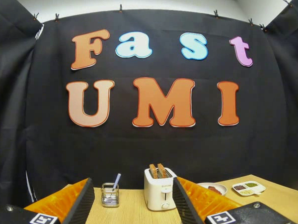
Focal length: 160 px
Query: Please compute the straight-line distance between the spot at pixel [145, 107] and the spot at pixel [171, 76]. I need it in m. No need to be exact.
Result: Looks like 0.26 metres.
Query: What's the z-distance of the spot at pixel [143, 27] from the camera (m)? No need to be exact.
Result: About 0.99 metres.
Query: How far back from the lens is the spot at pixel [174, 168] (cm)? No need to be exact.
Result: I'd say 82 centimetres.
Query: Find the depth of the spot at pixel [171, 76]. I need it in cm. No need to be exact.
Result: Approximately 91 centimetres.
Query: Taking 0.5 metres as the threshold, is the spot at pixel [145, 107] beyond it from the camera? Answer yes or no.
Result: Yes
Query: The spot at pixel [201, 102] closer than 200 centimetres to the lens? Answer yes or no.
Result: Yes
